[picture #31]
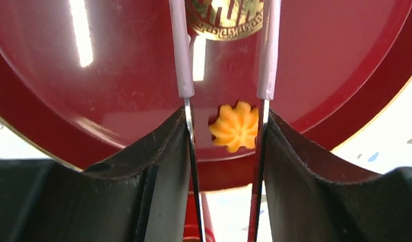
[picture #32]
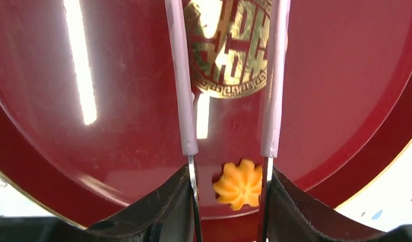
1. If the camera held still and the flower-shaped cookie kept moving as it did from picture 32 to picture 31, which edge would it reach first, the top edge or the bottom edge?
the top edge
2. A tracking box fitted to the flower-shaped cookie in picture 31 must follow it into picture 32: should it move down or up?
down
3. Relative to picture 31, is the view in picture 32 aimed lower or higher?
higher
